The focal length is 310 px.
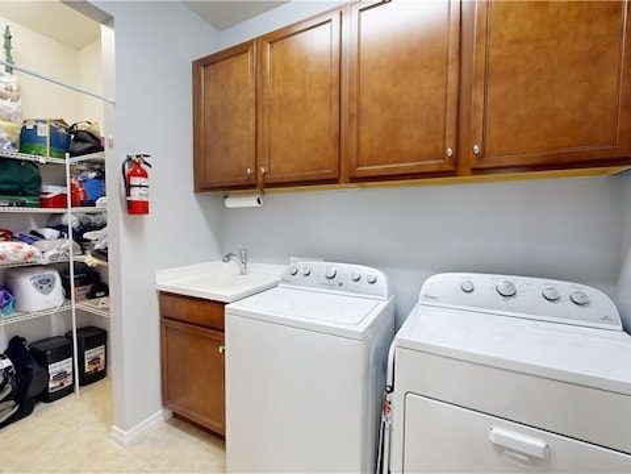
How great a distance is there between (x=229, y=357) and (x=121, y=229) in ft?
2.88

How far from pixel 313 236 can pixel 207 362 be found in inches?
38.1

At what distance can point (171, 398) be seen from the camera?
1.74 metres

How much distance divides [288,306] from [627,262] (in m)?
1.33

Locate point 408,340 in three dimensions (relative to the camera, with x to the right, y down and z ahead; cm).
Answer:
(30, 35, 110)

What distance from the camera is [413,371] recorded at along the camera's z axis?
1.09 meters

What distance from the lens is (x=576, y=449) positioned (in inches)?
37.0

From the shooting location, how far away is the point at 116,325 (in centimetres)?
157

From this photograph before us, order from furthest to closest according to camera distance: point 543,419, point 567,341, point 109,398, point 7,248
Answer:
point 109,398, point 7,248, point 567,341, point 543,419

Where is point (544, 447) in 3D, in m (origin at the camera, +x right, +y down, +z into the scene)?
(0.61, 0.57, 0.95)

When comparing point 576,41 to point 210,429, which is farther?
point 210,429

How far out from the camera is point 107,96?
150cm

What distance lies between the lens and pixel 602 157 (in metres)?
1.21

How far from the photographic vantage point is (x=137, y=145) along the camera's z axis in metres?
1.61

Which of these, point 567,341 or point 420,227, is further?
point 420,227

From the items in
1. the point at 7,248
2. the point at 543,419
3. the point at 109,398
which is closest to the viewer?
the point at 543,419

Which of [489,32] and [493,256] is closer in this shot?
[489,32]

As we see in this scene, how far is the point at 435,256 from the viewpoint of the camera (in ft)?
5.70

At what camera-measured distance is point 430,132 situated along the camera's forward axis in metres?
1.42

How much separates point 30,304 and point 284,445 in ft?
6.02

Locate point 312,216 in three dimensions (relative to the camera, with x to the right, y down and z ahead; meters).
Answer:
(-0.04, -0.13, 2.02)

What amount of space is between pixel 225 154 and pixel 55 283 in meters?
1.48

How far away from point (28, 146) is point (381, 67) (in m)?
2.23
